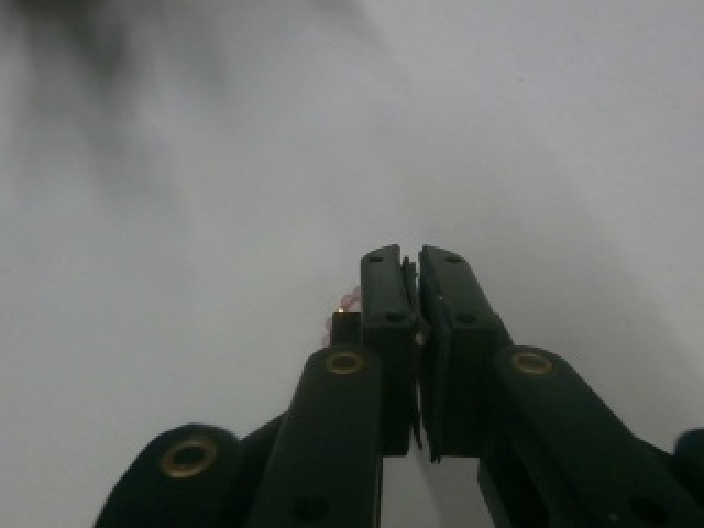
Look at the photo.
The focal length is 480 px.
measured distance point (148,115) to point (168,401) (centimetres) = 10
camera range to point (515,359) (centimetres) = 7
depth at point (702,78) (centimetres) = 17
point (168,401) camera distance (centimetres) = 12
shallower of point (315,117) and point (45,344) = point (45,344)
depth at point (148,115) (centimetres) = 17
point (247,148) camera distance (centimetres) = 16
